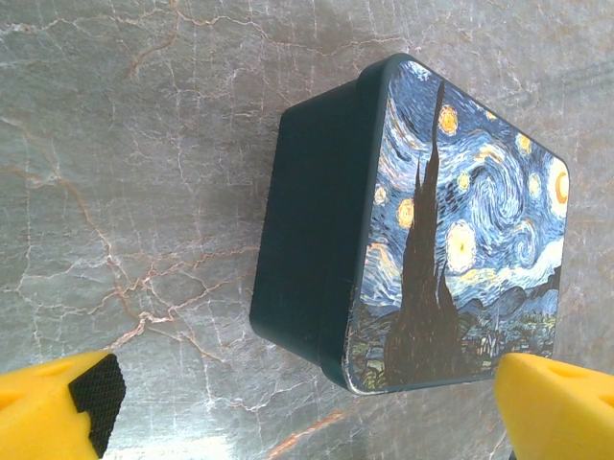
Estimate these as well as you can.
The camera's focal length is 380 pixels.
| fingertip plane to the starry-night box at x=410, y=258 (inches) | 2.3 |
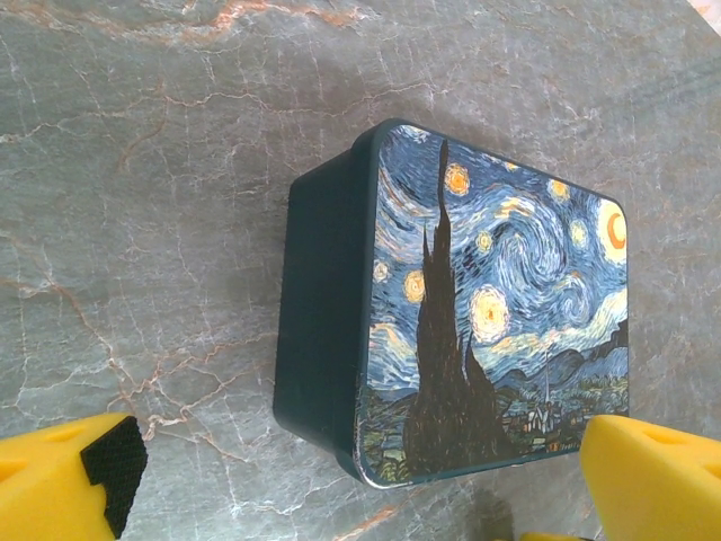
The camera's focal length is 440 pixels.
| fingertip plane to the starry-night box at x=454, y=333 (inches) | 2.8 |
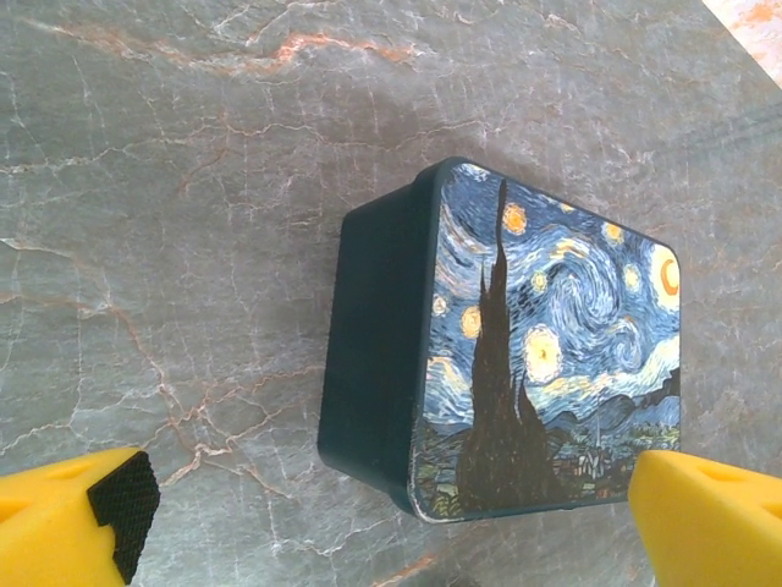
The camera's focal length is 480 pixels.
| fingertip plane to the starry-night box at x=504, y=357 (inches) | 3.3 |
